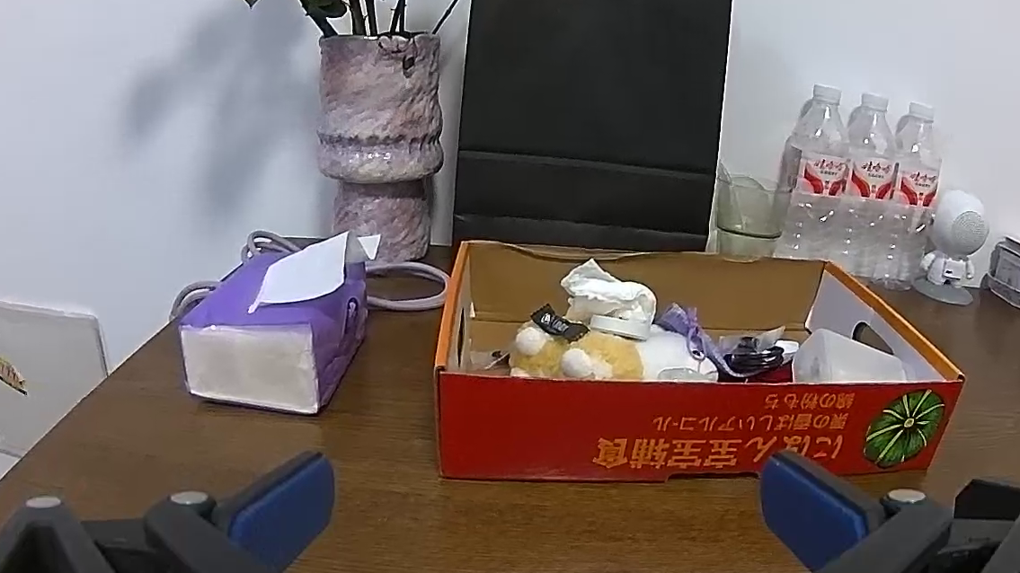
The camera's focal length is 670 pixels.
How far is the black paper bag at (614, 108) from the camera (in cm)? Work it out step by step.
Real size ~ 24.4 cm
Edges: (463, 95), (720, 118)
Size in the image = sqrt((720 - 463)**2 + (118 - 95)**2) = 258 px
Depth = focal length * real size / size in the image = 670 * 24.4 / 258 = 63.4 cm
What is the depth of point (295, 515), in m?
0.12
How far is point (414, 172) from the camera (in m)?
0.65
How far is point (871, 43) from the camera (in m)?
0.68
